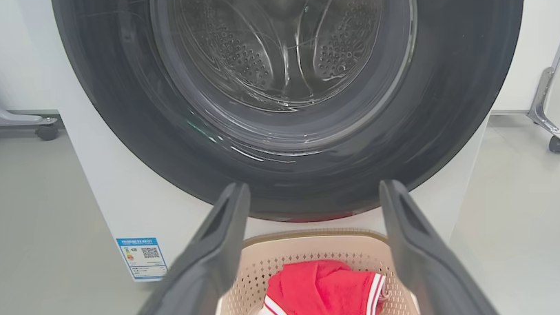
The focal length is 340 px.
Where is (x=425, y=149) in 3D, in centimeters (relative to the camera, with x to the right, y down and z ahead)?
(17.6, -1.0, 39.4)

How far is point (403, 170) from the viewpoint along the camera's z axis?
1.347ft

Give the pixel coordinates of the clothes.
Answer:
(314,311)

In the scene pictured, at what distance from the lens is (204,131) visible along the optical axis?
0.461 m

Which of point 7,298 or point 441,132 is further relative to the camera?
point 7,298

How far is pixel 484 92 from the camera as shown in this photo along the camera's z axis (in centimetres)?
33.9

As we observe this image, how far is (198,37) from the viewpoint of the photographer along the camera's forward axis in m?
0.465

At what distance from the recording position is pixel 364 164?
44.8cm

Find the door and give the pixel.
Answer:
(459, 63)

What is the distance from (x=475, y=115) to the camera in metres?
0.349

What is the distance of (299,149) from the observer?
46.8cm

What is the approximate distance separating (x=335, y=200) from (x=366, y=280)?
4.84 inches

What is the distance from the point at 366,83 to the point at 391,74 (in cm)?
4.0

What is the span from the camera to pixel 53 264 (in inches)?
24.36

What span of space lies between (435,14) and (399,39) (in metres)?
0.049

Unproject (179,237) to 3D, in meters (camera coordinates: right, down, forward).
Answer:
(-0.157, 0.126, 0.548)

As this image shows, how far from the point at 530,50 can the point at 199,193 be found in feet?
3.557
